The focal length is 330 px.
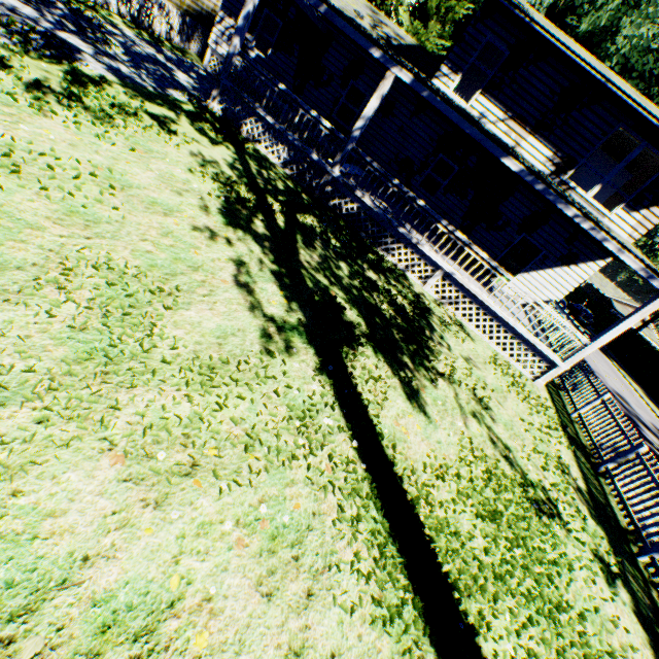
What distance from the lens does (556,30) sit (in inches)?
573

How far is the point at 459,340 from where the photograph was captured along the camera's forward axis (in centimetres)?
993

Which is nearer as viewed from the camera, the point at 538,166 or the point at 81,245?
the point at 81,245

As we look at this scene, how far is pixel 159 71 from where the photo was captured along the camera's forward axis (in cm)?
1135

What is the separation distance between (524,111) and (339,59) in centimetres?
793

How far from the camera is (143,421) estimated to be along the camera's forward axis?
10.1ft

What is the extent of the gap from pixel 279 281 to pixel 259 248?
0.99m

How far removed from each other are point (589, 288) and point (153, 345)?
87226 millimetres

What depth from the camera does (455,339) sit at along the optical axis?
385 inches

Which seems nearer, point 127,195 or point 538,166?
point 127,195

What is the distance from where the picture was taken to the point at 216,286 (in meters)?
5.08

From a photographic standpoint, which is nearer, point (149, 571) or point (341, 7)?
point (149, 571)

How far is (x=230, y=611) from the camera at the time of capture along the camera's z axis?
8.19ft

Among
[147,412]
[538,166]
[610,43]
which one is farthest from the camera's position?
[610,43]

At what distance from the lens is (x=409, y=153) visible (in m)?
14.5

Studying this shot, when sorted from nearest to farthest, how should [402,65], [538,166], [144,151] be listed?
1. [144,151]
2. [402,65]
3. [538,166]

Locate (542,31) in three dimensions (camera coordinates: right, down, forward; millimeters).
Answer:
(6972, -9775, 10805)

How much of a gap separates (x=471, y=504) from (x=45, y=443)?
5.24 m

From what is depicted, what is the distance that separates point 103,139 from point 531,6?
35163 millimetres

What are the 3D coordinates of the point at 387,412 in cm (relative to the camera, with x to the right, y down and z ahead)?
(95, 135, 536)

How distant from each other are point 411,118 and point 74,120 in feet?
41.0

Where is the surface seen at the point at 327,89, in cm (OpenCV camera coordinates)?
(-7, -1075, 1473)

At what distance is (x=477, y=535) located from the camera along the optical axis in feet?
15.0
